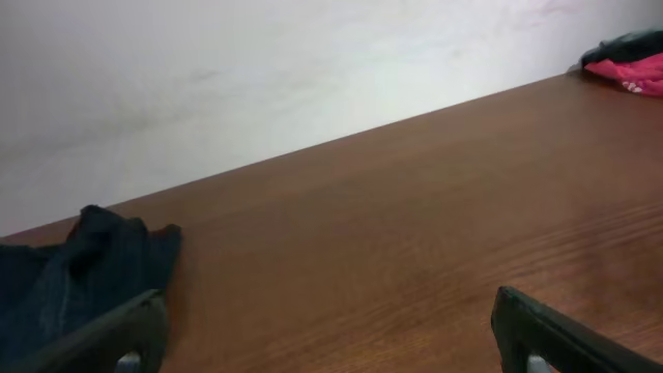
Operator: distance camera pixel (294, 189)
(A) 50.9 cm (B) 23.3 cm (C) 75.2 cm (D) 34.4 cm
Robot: (A)
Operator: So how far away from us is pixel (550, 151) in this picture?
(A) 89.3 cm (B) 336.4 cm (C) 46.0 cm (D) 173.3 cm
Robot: (C)
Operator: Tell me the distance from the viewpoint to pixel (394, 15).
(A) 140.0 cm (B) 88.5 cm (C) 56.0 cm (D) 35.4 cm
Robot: (C)
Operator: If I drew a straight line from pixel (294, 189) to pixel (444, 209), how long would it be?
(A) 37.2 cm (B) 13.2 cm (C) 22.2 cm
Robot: (C)
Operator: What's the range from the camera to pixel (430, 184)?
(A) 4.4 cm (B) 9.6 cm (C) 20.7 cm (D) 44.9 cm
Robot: (D)
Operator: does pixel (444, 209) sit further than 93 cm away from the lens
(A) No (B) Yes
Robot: (A)
